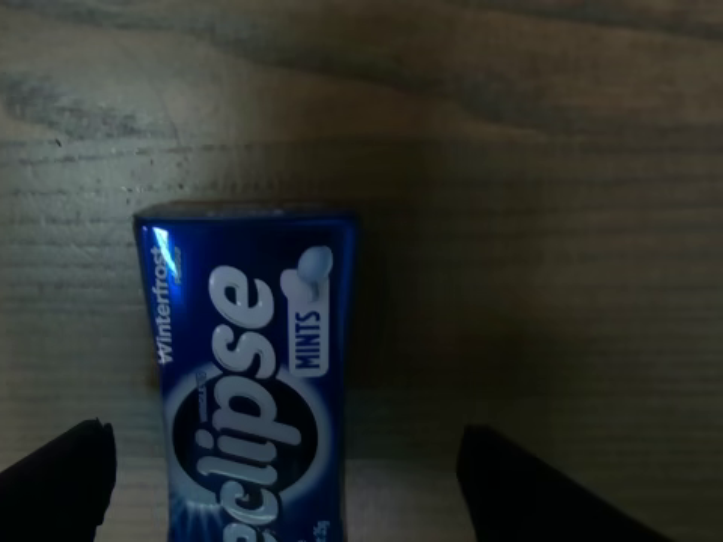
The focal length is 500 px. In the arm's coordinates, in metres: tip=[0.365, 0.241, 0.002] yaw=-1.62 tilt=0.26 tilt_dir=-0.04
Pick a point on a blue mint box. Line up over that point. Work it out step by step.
Blue mint box: at (250, 407)
Spot straight below the gripper: (294, 427)
Gap right in the picture: about -0.007 m
Gap up in the picture: about 0.010 m
Picture right, in the arm's axes = (cos(yaw), sin(yaw)) = (cos(-1.62), sin(-1.62)) = (-0.049, -0.999)
Picture up, in the arm's axes = (-sin(yaw), cos(yaw)) = (0.999, -0.049)
Move = gap right * picture right + gap up * picture up = -0.007 * (-0.049, -0.999) + 0.010 * (0.999, -0.049) = (0.010, 0.007) m
New position = tip + move = (0.365, 0.241) + (0.010, 0.007) = (0.375, 0.248) m
Distance to move = sqrt(0.010^2 + 0.007^2) = 0.012 m
Lined up before the move (within 0.02 m)? 0.012 < 0.02, so yes
